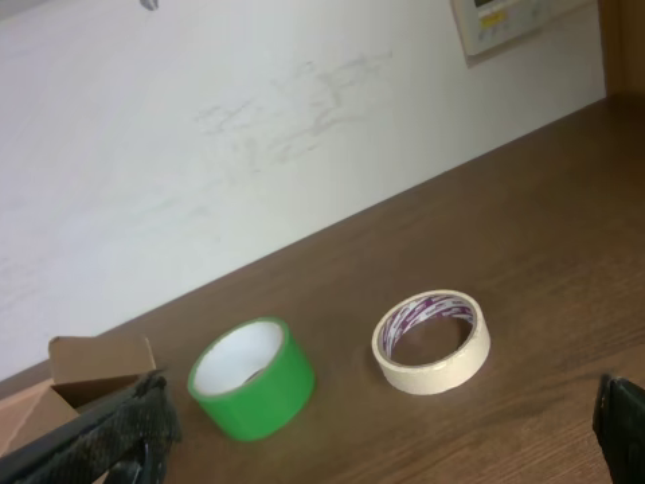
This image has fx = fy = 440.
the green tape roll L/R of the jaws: left
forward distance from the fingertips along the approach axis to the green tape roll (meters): 0.230
